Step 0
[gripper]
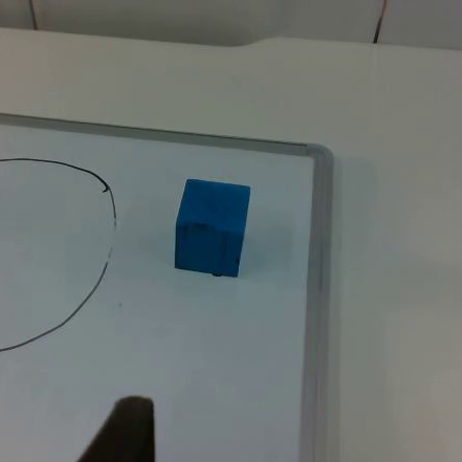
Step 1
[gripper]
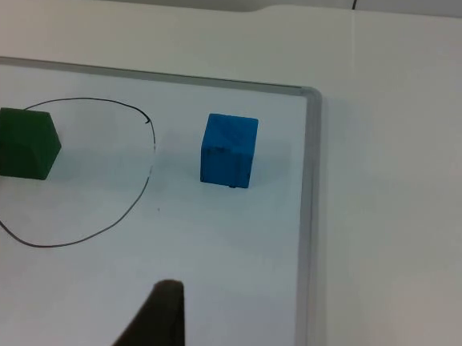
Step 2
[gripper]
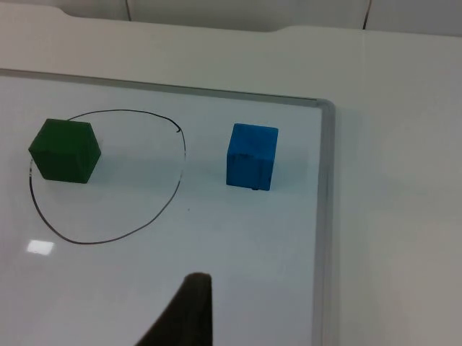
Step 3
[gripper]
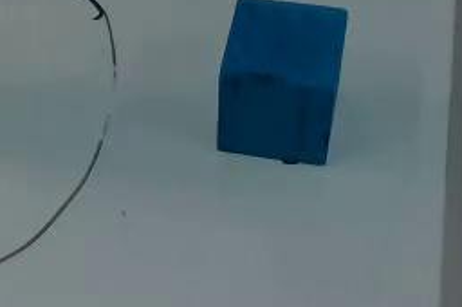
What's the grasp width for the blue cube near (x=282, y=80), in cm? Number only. 5.0
